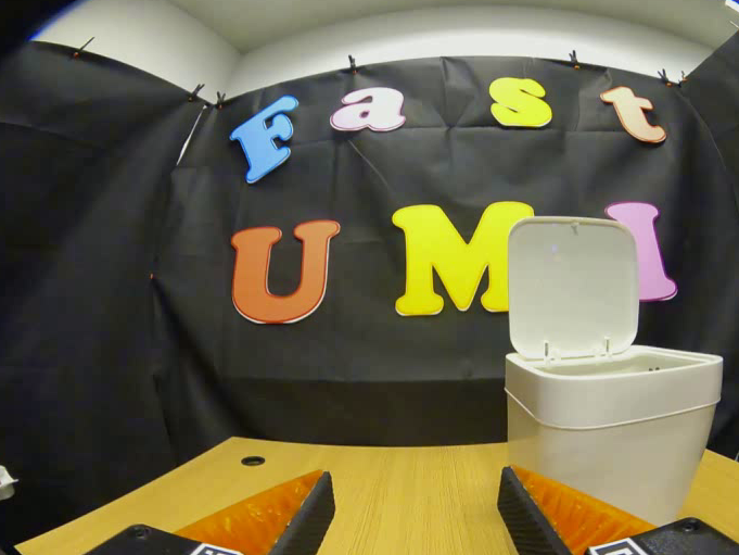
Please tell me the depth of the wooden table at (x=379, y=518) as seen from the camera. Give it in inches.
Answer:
14.6 in
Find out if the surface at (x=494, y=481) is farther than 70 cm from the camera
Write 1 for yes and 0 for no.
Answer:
0
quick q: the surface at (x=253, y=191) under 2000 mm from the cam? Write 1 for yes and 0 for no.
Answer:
1
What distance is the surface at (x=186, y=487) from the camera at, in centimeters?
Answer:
43.3 cm
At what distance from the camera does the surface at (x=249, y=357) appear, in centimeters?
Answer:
77.8 cm
